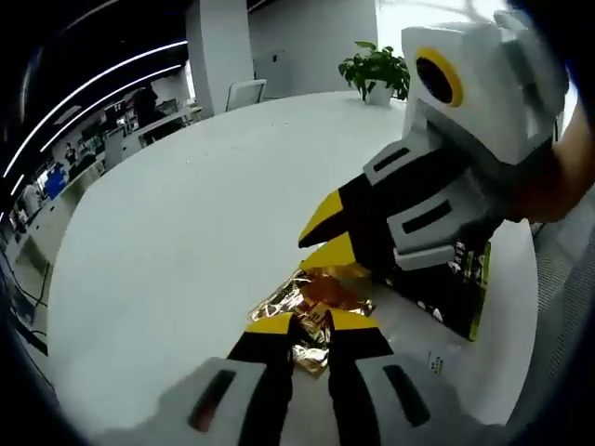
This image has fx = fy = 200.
Depth reading at the spot at pixel column 310, row 384? Roughly is fine. Tell me briefly.
Answer:
Approximately 0.09m.
Depth to the spot at pixel column 344, row 85, please. Roughly is fine. Tell me briefly.
Answer:
2.09m, roughly.
In the actual world, the spot at pixel column 290, row 243 is how far from the spot at pixel column 344, row 85? Roughly is fine. Tell me briefly.
Answer:
Around 2.70m.
